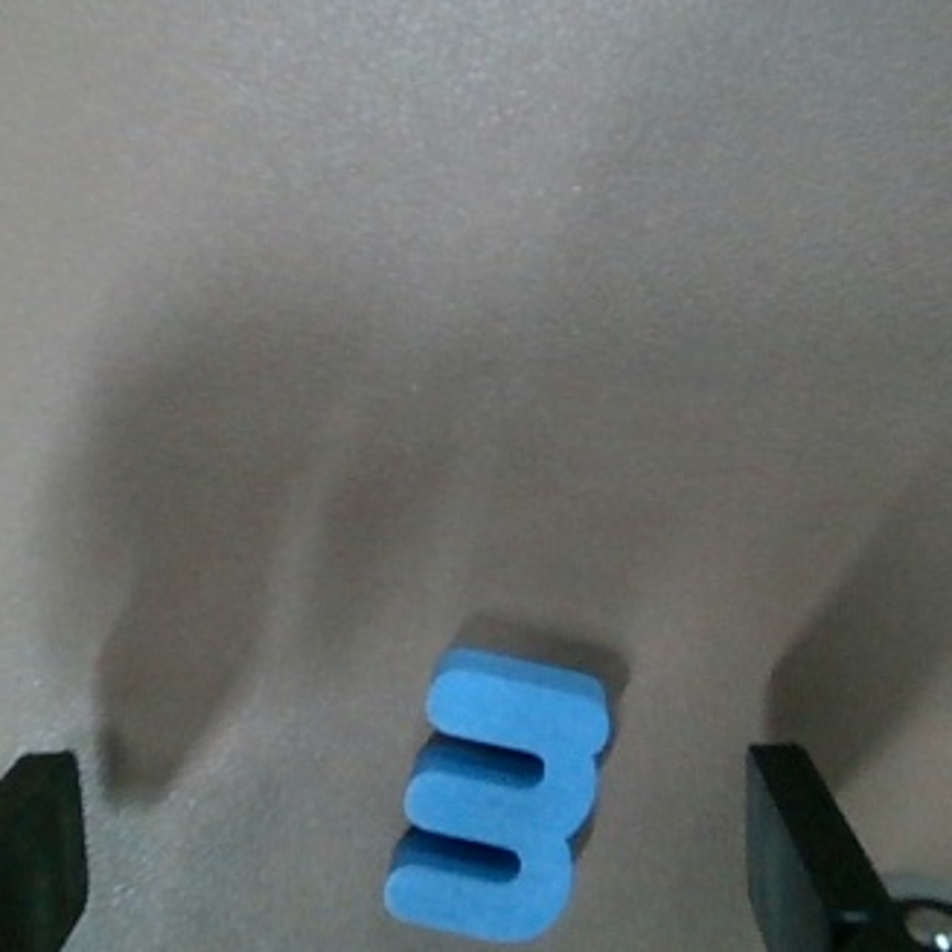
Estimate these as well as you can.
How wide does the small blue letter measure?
2.3 centimeters
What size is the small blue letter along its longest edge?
3.7 centimeters
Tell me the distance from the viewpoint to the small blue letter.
14.4 centimeters
